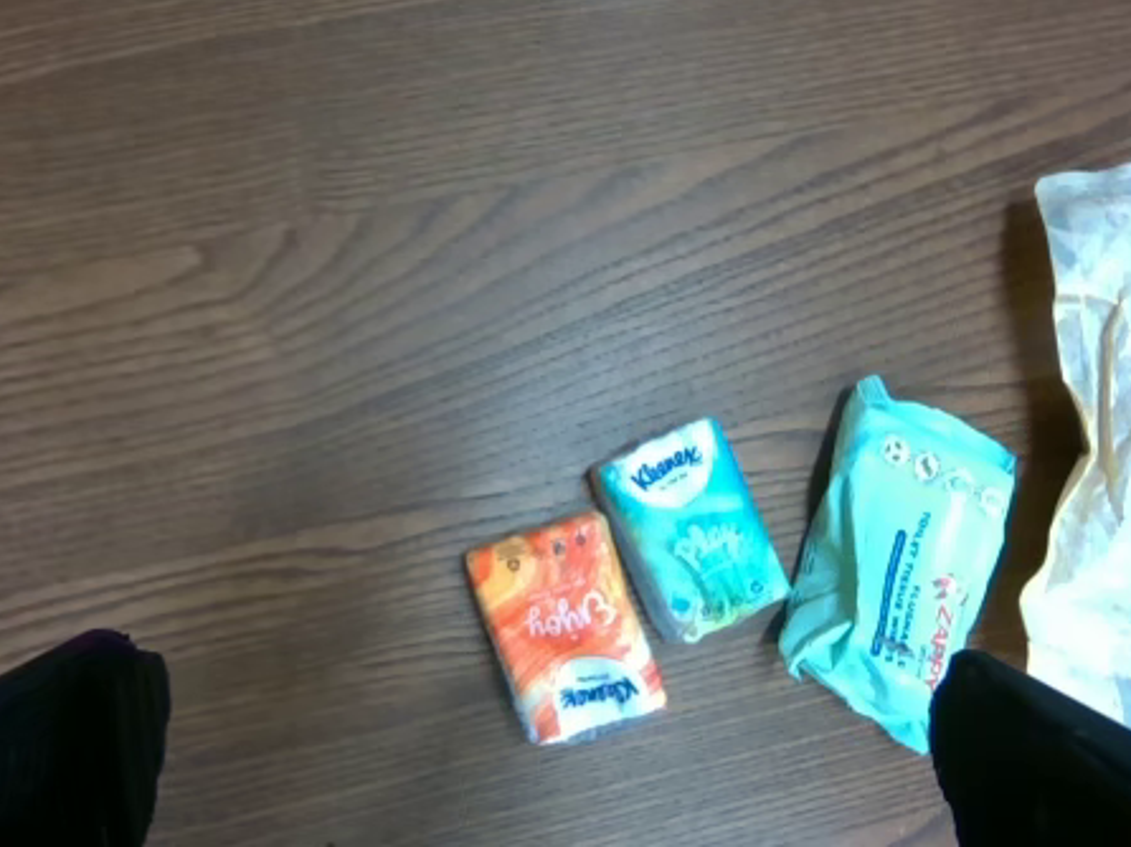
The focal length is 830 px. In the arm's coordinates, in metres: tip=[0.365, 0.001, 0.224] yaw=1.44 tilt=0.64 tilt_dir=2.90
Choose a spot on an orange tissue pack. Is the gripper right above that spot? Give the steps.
Orange tissue pack: at (549, 576)
Where the gripper would land: (494, 586)
Gap right in the picture ≈ 0.020 m
Gap up in the picture ≈ 0.005 m
Picture right, in the arm's axes = (cos(yaw), sin(yaw)) = (cos(1.44), sin(1.44)) = (0.130, 0.991)
Picture up, in the arm's axes = (-sin(yaw), cos(yaw)) = (-0.991, 0.130)
Move = gap right · picture right + gap up · picture up = 0.020 · (0.130, 0.991) + 0.005 · (-0.991, 0.130) = (-0.002, 0.020) m
Goal = tip + move = (0.365, 0.001) + (-0.002, 0.020) = (0.363, 0.021) m
Distance to move = √((-0.002)² + 0.020²) = 0.02010 m
Lined up (within 0.02 m)? 0.02010 ≥ 0.02, so no
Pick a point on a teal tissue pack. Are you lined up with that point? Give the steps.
Teal tissue pack: at (673, 490)
Where the gripper would land: (494, 586)
Gap right in the picture ≈ 0.065 m
Gap up in the picture ≈ 0.036 m
Picture right, in the arm's axes = (cos(yaw), sin(yaw)) = (cos(1.44), sin(1.44)) = (0.130, 0.991)
Picture up, in the arm's axes = (-sin(yaw), cos(yaw)) = (-0.991, 0.130)
Move = gap right · picture right + gap up · picture up = 0.065 · (0.130, 0.991) + 0.036 · (-0.991, 0.130) = (-0.027, 0.069) m
Goal = tip + move = (0.365, 0.001) + (-0.027, 0.069) = (0.338, 0.070) m
Distance to move = √((-0.027)² + 0.069²) = 0.074 m
Lined up (within 0.02 m)? 0.074 ≥ 0.02, so no
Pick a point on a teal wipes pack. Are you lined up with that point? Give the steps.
Teal wipes pack: at (904, 541)
Where the gripper would land: (494, 586)
Gap right in the picture ≈ 0.156 m
Gap up in the picture ≈ 0.018 m
Picture right, in the arm's axes = (cos(yaw), sin(yaw)) = (cos(1.44), sin(1.44)) = (0.130, 0.991)
Picture up, in the arm's axes = (-sin(yaw), cos(yaw)) = (-0.991, 0.130)
Move = gap right · picture right + gap up · picture up = 0.156 · (0.130, 0.991) + 0.018 · (-0.991, 0.130) = (0.002, 0.157) m
Goal = tip + move = (0.365, 0.001) + (0.002, 0.157) = (0.367, 0.158) m
Distance to move = √(0.002² + 0.157²) = 0.157 m
Lined up (within 0.02 m)? 0.157 ≥ 0.02, so no
